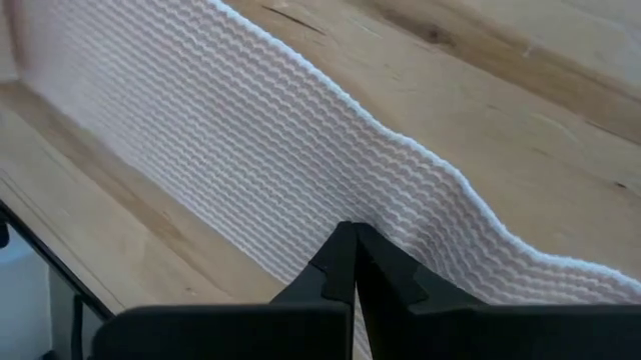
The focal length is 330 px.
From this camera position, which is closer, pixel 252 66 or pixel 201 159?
pixel 252 66

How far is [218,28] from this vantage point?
0.103m

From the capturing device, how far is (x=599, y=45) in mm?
63

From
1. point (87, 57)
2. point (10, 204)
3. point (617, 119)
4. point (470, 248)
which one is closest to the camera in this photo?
point (617, 119)

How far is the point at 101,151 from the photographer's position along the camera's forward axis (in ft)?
0.507

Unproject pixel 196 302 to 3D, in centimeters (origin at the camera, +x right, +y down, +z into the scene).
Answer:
(-6.1, 5.8, 15.5)

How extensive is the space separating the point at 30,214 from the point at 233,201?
0.181 m

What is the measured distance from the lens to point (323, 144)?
9.8cm

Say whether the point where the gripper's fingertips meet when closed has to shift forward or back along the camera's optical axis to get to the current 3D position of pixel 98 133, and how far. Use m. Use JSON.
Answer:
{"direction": "forward", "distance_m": 0.041}

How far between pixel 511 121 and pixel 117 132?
153 mm

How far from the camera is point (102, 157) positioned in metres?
0.156

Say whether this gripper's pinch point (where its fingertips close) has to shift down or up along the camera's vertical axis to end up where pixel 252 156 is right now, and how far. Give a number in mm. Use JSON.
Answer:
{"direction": "up", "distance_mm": 27}

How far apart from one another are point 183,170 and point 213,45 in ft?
0.175

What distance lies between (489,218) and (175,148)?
11.5cm

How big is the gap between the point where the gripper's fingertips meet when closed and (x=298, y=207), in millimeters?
22

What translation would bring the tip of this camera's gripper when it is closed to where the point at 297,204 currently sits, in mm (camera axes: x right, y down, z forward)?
(-19, -11, 3)

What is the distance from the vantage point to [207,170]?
0.413ft

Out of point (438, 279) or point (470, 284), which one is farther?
point (470, 284)

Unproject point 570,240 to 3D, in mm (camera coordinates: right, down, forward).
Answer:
(58, 14, 75)

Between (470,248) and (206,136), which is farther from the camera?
(206,136)

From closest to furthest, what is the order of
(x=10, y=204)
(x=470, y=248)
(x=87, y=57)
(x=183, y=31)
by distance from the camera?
1. (x=470, y=248)
2. (x=183, y=31)
3. (x=87, y=57)
4. (x=10, y=204)

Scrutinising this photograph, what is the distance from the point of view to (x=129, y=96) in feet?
0.436

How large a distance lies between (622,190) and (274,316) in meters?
0.077

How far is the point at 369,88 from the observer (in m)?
0.086

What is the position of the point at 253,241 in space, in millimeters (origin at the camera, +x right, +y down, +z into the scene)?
(-28, 24, 128)

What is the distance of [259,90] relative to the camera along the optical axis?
0.103m
